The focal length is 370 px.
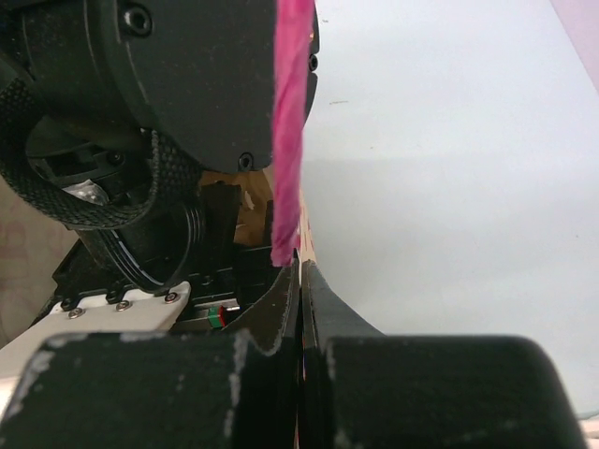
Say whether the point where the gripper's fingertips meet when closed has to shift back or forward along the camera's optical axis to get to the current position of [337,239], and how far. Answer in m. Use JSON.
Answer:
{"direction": "forward", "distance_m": 0.261}

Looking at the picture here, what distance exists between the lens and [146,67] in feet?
0.330

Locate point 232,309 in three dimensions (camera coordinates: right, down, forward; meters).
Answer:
(-0.030, 0.034, 0.152)

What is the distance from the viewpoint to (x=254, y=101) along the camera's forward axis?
12.2 cm

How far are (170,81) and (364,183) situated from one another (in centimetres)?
35.2

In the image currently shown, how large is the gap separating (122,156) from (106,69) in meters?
0.037

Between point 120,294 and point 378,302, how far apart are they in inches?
11.52

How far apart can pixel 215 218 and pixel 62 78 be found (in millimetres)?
86

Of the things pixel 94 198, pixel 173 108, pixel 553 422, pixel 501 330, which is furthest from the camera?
pixel 501 330

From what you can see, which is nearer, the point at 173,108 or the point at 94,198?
the point at 173,108

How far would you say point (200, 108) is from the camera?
0.112 meters

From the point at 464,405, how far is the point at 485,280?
430 mm

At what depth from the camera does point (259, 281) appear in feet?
0.539

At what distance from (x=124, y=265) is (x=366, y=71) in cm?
44.7

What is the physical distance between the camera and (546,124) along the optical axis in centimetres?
49.7

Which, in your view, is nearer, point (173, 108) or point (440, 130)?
point (173, 108)

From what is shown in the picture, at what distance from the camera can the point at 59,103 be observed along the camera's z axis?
112 mm

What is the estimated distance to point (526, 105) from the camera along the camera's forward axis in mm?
505

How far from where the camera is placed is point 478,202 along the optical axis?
44.6 cm

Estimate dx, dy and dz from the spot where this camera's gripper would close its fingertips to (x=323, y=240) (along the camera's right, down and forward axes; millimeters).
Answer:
(23, -1, 259)

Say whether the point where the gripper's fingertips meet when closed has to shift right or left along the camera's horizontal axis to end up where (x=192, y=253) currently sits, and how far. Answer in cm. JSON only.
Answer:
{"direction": "left", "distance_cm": 4.5}

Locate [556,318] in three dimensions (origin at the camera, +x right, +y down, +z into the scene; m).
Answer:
(0.283, 0.103, 0.406)

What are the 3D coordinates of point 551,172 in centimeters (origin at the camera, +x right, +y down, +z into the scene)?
(32.3, -7.1, 47.1)

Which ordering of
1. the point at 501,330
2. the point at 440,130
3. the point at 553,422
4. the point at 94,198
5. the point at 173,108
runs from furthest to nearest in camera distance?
the point at 440,130
the point at 501,330
the point at 94,198
the point at 173,108
the point at 553,422

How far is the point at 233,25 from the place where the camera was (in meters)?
0.109

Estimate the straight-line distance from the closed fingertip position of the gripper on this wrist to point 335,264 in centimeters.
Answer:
25.5

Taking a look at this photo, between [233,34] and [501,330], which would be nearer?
[233,34]
